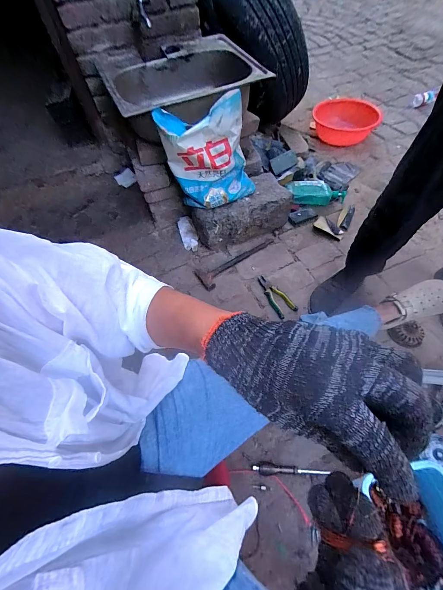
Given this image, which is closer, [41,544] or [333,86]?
[41,544]

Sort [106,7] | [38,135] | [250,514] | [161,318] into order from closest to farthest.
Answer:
[161,318] → [250,514] → [106,7] → [38,135]

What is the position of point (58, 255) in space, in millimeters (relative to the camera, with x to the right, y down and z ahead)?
(-159, -38, 257)

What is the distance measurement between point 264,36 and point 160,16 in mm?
431

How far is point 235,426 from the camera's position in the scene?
21.02 inches

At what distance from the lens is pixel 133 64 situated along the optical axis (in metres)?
1.019

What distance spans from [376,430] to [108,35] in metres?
1.418

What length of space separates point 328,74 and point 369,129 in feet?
3.511

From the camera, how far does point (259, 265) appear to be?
1103mm

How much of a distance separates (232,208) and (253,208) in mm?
79

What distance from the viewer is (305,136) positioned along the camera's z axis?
1.532 m

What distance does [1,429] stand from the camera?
0.185m

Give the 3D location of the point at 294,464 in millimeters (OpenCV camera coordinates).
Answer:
(198, 461, 716)

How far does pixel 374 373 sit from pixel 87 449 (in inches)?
10.48

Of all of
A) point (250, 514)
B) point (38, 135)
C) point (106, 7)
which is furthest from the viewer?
point (38, 135)

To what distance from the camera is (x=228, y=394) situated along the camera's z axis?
1.796ft

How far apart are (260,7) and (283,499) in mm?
1950

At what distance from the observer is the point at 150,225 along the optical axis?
1.242 meters

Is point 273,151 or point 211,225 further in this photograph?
point 273,151

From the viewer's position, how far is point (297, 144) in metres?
1.481

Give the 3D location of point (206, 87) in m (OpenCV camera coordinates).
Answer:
(-0.061, -0.826, 1.052)

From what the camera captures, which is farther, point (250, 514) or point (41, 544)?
point (250, 514)

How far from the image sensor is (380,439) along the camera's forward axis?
5.86 inches
